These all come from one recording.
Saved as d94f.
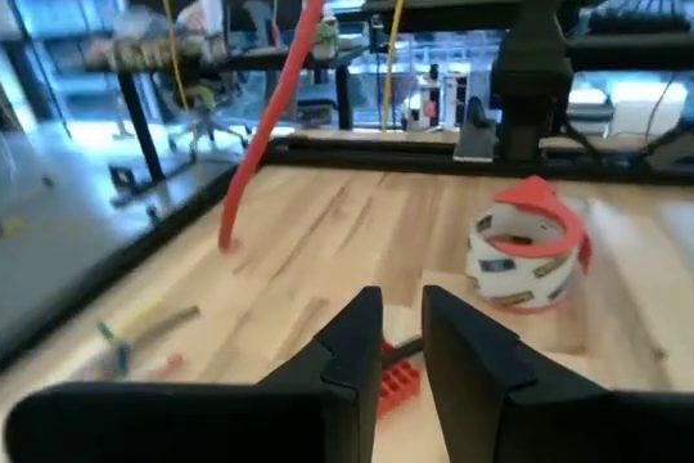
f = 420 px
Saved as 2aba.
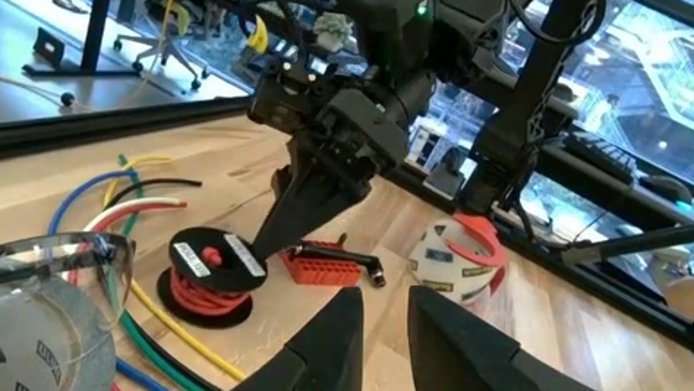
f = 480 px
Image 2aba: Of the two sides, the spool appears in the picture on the left.
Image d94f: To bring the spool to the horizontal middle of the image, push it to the left.
